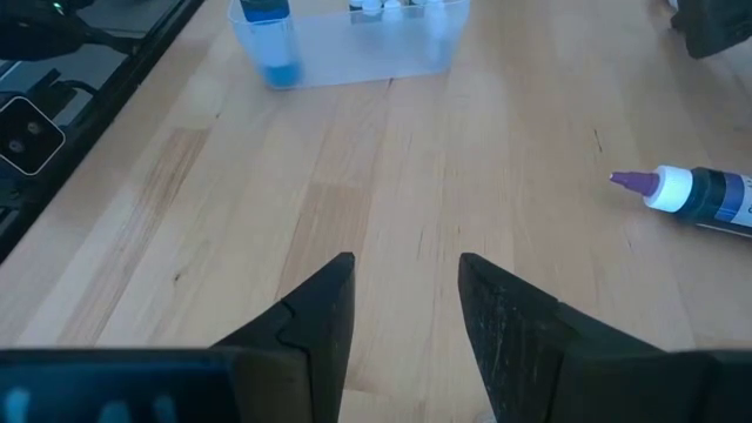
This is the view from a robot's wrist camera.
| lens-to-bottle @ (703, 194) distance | 21.9 centimetres. |
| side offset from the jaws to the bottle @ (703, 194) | Right: 18.1 centimetres. |
